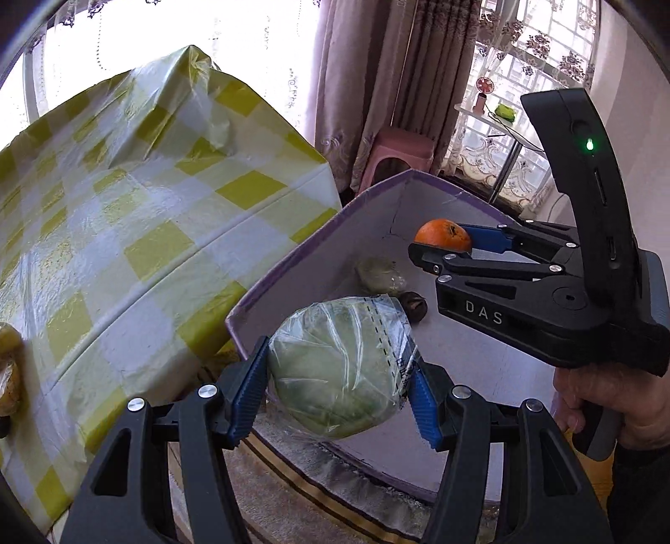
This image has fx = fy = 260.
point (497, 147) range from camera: 130 centimeters.
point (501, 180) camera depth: 115 centimeters.
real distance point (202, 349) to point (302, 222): 13 centimeters.
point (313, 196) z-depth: 25 centimeters.
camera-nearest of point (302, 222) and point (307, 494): Point (307, 494).
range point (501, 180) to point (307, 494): 155 centimeters.
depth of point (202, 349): 15 centimeters.
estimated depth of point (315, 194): 25 centimeters.
